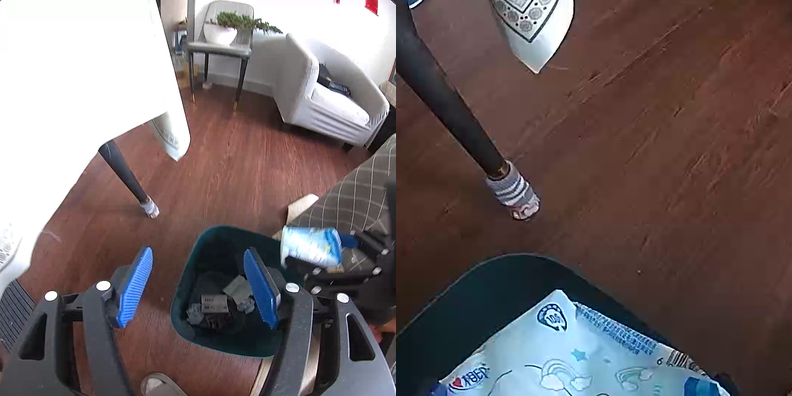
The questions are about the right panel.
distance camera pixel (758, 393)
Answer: 470 mm.
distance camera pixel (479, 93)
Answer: 862 mm.
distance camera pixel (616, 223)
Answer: 636 mm.
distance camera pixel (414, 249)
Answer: 654 mm.
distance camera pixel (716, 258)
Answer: 584 mm.
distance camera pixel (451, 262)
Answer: 629 mm.
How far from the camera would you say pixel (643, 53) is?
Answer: 876 mm.
